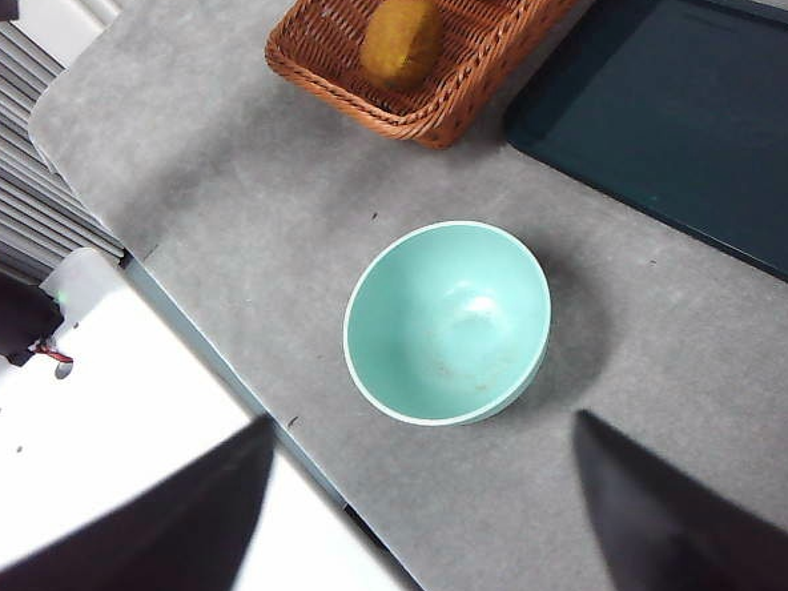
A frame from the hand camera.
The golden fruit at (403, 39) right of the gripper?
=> no
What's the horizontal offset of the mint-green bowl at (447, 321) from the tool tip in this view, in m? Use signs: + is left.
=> -0.016
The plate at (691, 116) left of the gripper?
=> no
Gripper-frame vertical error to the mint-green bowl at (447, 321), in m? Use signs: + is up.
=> -0.086
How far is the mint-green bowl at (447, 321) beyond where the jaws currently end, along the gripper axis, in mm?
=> 243
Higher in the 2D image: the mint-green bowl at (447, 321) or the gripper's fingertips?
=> the mint-green bowl at (447, 321)
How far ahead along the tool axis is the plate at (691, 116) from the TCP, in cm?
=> 28.9
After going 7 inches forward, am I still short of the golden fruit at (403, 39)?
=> yes
